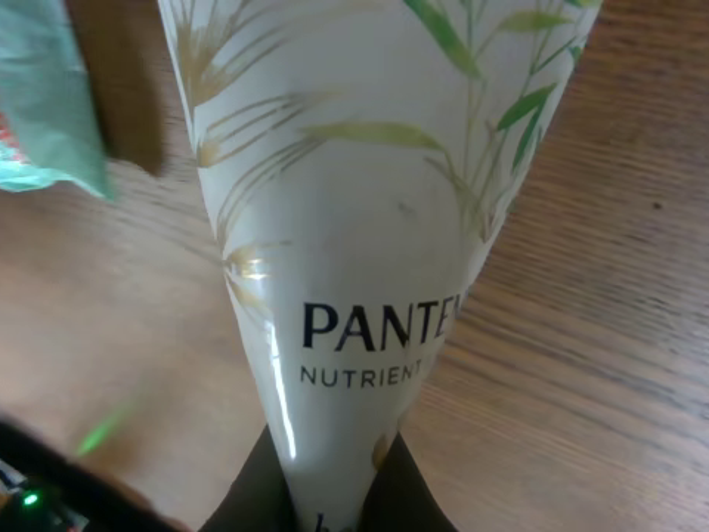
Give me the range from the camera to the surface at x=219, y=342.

around 22.2 centimeters

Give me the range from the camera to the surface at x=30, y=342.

around 32.0 centimeters

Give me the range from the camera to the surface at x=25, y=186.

around 17.1 centimeters

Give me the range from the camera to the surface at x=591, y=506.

around 17.8 centimeters

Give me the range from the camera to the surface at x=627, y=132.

around 11.1 centimeters

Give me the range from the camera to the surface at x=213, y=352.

around 22.9 centimeters

